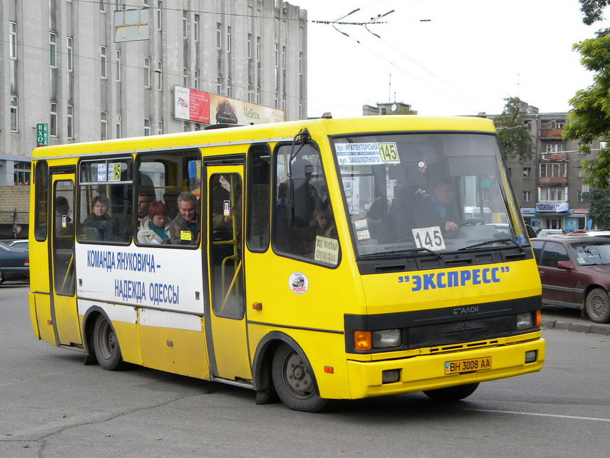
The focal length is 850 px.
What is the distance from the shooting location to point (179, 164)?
30.1ft

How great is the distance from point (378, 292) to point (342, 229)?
2.01ft

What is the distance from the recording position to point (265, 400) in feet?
26.8

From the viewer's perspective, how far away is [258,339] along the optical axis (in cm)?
793

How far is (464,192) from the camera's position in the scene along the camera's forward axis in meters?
7.53

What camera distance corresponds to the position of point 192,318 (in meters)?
8.89

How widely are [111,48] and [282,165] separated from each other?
4622 cm

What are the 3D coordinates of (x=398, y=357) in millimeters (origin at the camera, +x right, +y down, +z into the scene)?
(754, 1039, 6883)

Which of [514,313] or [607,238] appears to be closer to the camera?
[514,313]

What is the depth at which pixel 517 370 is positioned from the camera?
7414mm

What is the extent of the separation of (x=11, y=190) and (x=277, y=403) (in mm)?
38165

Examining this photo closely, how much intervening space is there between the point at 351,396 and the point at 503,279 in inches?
67.2

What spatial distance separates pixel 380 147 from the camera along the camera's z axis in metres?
7.32

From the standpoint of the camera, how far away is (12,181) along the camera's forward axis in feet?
151

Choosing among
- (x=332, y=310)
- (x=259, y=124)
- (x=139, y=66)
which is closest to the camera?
(x=332, y=310)

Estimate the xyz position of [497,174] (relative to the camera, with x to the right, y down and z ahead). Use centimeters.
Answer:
(176, -50, 779)

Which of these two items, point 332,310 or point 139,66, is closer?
point 332,310

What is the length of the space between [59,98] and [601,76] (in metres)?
35.4

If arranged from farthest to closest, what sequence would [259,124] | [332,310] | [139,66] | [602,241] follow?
[139,66] > [602,241] > [259,124] > [332,310]

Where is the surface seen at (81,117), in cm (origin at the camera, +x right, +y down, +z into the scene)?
(-1299, -649, 4941)

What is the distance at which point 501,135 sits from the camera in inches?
3100

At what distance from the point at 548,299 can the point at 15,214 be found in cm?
3006
